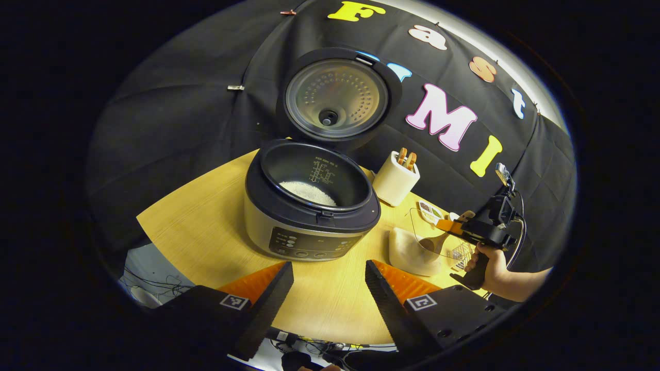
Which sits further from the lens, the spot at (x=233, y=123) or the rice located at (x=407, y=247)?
spot at (x=233, y=123)
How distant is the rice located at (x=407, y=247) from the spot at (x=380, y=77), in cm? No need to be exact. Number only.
43
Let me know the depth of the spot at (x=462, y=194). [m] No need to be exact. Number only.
0.78
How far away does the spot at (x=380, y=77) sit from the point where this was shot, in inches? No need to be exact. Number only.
9
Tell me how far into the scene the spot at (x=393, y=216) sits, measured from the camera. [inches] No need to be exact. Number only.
21
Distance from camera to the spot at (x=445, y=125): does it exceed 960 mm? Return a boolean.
False
